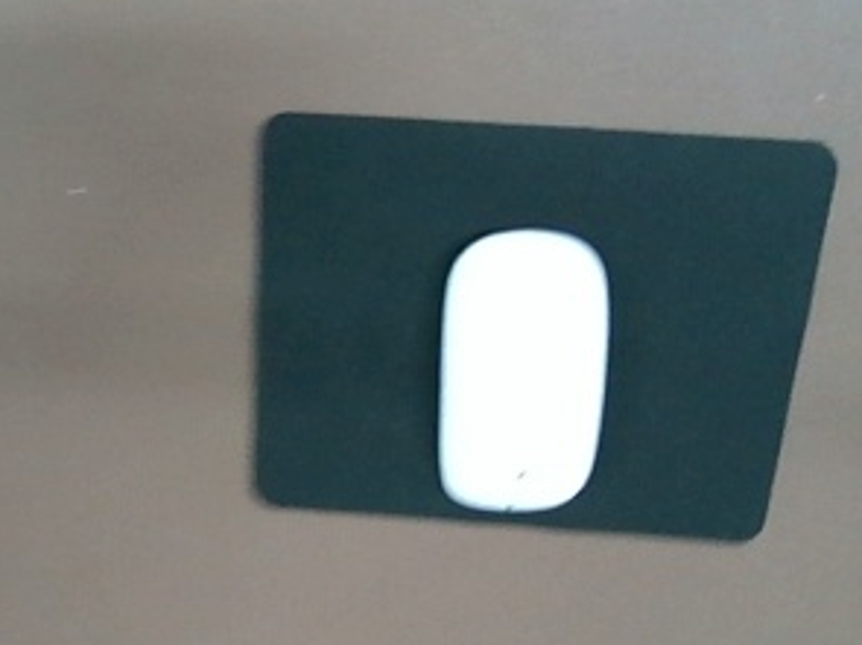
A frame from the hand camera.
the mouse width, estimated - 6.3 centimetres.
